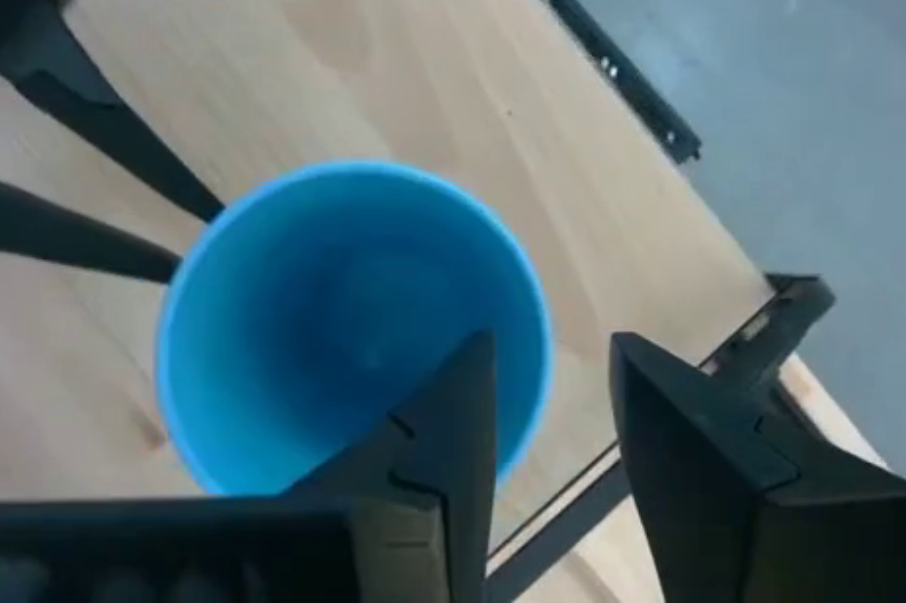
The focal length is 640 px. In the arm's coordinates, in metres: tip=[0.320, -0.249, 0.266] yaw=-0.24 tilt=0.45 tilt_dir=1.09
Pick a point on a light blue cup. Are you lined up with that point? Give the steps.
Light blue cup: at (309, 375)
Spot straight below the gripper: (551, 349)
Offset right in the picture ≈ -0.060 m
Offset up in the picture ≈ -0.013 m
Picture right, in the arm's axes = (cos(yaw), sin(yaw)) = (cos(-0.24), sin(-0.24)) = (0.971, -0.238)
Picture up, in the arm's axes = (-sin(yaw), cos(yaw)) = (0.238, 0.971)
Move = offset right * picture right + offset up * picture up = -0.060 * (0.971, -0.238) + (-0.013) * (0.238, 0.971) = (-0.061, 0.002) m
New position = tip + move = (0.320, -0.249) + (-0.061, 0.002) = (0.259, -0.247) m
Length of the move = sqrt((-0.061)^2 + 0.002^2) = 0.061 m
Lined up (within 0.02 m)? 0.061 >= 0.02, so no
